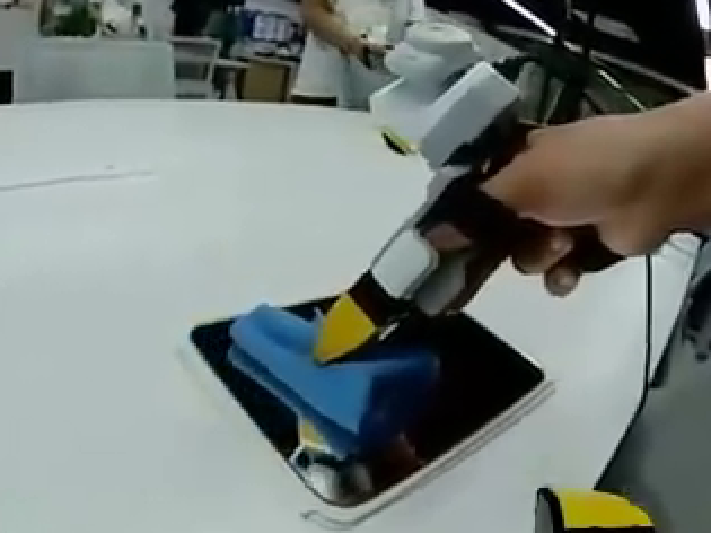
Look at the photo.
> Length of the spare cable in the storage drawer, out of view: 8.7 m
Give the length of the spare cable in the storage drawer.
The spare cable is 8.7 m long.
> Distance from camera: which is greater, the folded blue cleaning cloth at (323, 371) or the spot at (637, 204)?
the folded blue cleaning cloth at (323, 371)
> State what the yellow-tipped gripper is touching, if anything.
The yellow-tipped gripper is touching a folded blue cloth.
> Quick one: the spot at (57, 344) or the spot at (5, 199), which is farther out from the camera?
the spot at (5, 199)
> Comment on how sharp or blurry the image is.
The image is soft and somewhat blurry, with little fine detail.
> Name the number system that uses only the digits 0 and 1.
Binary
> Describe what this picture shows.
A hand holds a gripper device with a yellow tip against a folded blue cloth on a dark, glossy tablet-like object, which lies on a white table.
